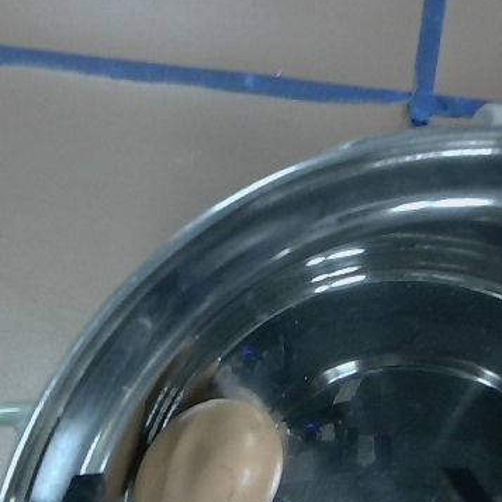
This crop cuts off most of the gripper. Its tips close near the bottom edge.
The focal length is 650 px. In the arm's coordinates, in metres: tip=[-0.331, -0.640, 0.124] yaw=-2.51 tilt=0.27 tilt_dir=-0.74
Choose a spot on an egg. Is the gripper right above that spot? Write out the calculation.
Egg: at (208, 474)
Spot straight below the gripper: (265, 467)
Gap right in the image ≈ -0.018 m
Gap up in the image ≈ -0.002 m
Image right, in the arm's axes = (cos(yaw), sin(yaw)) = (cos(-2.51), sin(-2.51)) = (-0.807, -0.590)
Image up, in the arm's axes = (-sin(yaw), cos(yaw)) = (0.590, -0.807)
Move = gap right × image right + gap up × image up = -0.018 × (-0.807, -0.590) + (-0.002) × (0.590, -0.807) = (0.013, 0.012) m
New position = tip + move = (-0.331, -0.640) + (0.013, 0.012) = (-0.318, -0.628) m
Distance to move = √(0.013² + 0.012²) = 0.018 m
Lined up (within 0.02 m)? 0.018 < 0.02, so yes
